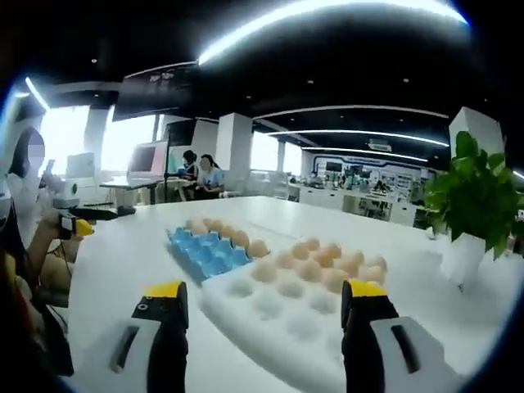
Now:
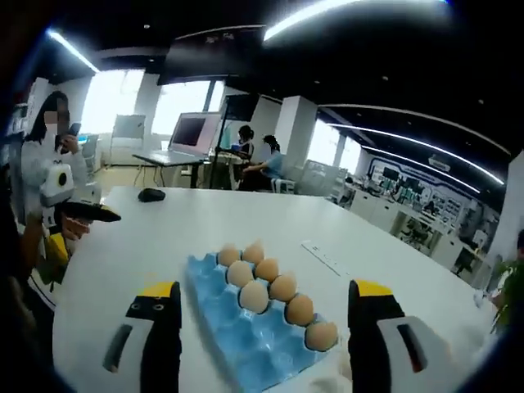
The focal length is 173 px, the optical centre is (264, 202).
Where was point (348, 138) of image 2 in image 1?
[287, 143]
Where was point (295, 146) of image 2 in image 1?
[236, 160]
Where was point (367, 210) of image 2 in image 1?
[314, 201]
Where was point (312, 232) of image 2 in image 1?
[253, 216]
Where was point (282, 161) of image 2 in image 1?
[225, 177]
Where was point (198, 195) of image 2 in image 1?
[162, 207]
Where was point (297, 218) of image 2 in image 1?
[240, 210]
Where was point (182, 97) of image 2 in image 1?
[128, 130]
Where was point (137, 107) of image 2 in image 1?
[86, 145]
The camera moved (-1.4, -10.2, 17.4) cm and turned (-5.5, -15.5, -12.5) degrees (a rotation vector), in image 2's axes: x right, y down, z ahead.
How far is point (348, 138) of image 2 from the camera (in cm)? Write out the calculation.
In image 1: (287, 143)
Lens distortion: too large to triangulate
Depth by eye: about 550.7 cm
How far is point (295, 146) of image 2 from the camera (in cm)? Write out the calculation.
In image 1: (236, 160)
Lens distortion: small
Corrected for the turn = (236, 160) rotated by (5.5, 15.5, 12.5) degrees = (295, 142)
Disparity in y = 142 - 146 = -4 px, too small to triangulate
Depth by eye: about 431.3 cm
